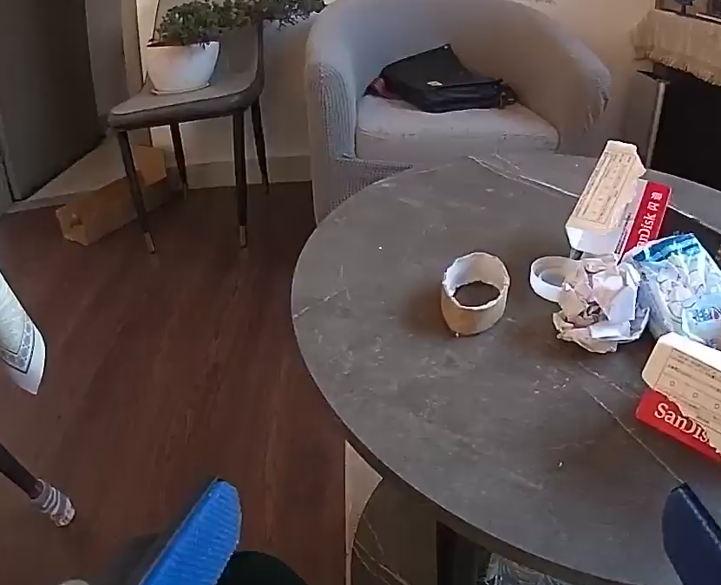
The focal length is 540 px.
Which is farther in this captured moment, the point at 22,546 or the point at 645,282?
the point at 22,546

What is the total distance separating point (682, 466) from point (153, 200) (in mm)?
1839

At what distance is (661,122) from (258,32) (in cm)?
128.9

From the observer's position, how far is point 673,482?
19.3cm

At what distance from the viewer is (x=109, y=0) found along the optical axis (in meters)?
2.324

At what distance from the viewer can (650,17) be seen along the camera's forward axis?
1470mm

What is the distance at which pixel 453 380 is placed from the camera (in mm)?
259

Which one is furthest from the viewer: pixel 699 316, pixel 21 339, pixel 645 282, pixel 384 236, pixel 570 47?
pixel 570 47

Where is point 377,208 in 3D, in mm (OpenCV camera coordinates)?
(13, -68, 432)

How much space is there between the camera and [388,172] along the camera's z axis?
121.4 cm

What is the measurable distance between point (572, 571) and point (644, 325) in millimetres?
149

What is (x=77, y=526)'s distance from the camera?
75.7 centimetres

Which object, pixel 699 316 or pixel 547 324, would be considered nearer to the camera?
pixel 699 316

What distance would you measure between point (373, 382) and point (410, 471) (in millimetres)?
58

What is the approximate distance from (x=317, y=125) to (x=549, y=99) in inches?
22.77

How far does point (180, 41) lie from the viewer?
1.264 meters

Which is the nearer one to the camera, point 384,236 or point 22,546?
point 384,236

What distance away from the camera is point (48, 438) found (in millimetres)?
929

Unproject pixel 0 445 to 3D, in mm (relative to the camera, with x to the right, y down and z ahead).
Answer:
(-559, 212, 651)

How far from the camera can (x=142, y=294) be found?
4.403 feet

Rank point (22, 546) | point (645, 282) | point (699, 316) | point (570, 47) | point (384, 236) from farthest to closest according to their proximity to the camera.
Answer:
point (570, 47) → point (22, 546) → point (384, 236) → point (645, 282) → point (699, 316)

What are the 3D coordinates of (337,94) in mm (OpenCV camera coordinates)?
(-61, -432, 1110)

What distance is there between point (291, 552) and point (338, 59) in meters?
0.971
